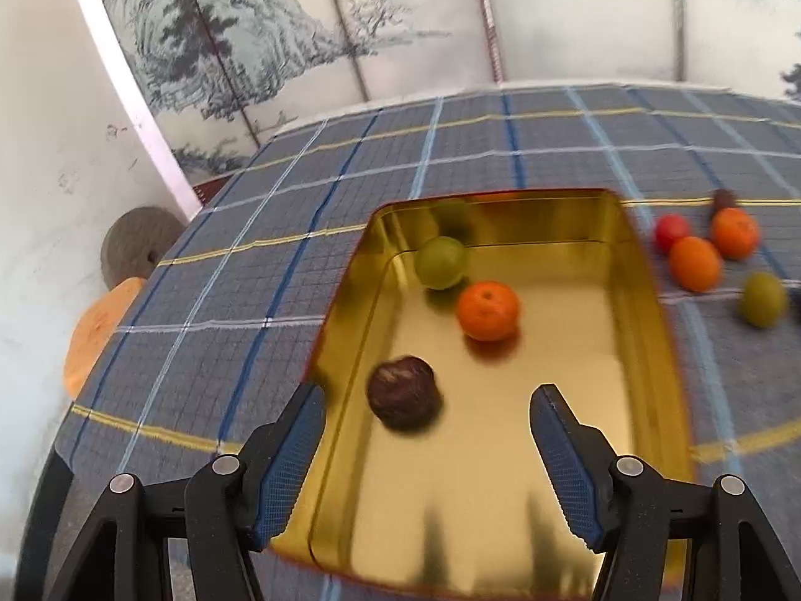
Where should a robot be, left or right of the stone disc, to push it away from the side edge of the picture it's nearest?
(A) right (B) left
B
Which vertical rule-of-thirds line is the stone disc nearer to: right or left?
(A) left (B) right
A
If I pad the canvas so the gold tin near (651, 303) ends up centred, which side needs no padding, right or left?
(A) right (B) left
B
